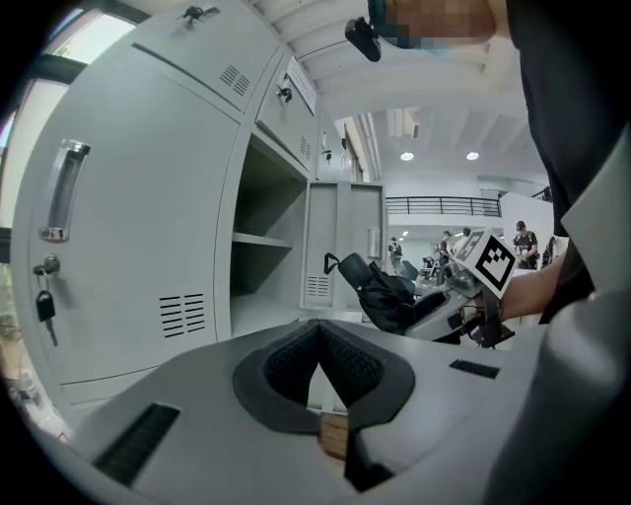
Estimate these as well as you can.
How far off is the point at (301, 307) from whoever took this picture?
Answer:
47.4 centimeters
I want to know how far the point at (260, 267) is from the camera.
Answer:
59.2 centimeters
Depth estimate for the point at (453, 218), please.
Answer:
296.7 centimeters
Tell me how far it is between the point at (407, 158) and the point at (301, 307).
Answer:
381.7 centimeters
